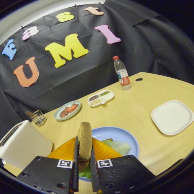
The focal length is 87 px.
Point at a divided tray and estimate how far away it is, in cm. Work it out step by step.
Location: (101, 98)
Edges: (88, 103), (113, 92)
Size in the image = √((113 - 88)² + (103 - 92)²) = 27 px
Real size ≈ 17.1 cm
Distance = focal length × real size / size in the image = 87 × 17.1 / 27 = 55.1 cm
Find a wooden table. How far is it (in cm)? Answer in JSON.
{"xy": [139, 113], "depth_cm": 27.3}
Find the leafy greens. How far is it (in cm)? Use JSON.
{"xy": [119, 146], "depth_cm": 16.5}
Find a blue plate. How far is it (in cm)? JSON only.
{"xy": [123, 134], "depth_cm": 20.1}
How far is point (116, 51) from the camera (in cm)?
70.7
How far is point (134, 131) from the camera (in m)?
0.216
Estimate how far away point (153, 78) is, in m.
0.440
